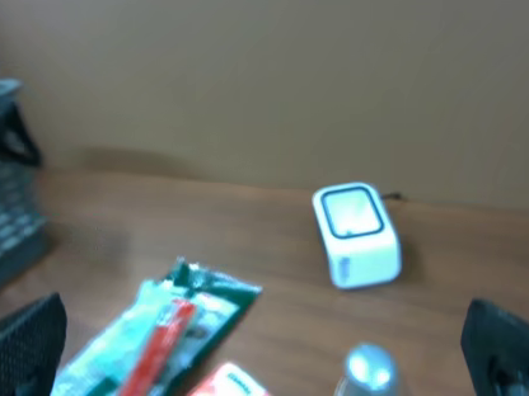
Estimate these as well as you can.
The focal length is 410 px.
Q1. If you read the photo like a line of English text, does the white box-shaped barcode scanner seen at (360,239) come after or before the middle?
A1. after

Q2. Answer true or false: the green packet seen at (221,295) is to the right of the white box-shaped barcode scanner seen at (360,239).
A2. false

Q3. From the camera's view, which side of the silver cap seen at (371,369) should I push, left or right, to slide it toward the green packet seen at (221,295)?
A3. right

Q4. If a photographer sorted just the silver cap seen at (371,369) and the white box-shaped barcode scanner seen at (360,239) into near and far layers, would the white box-shaped barcode scanner seen at (360,239) go in the foreground or the background?
A4. the background

Q5. Would it be correct to say the silver cap seen at (371,369) sits farther from the lens than the green packet seen at (221,295)?
A5. no

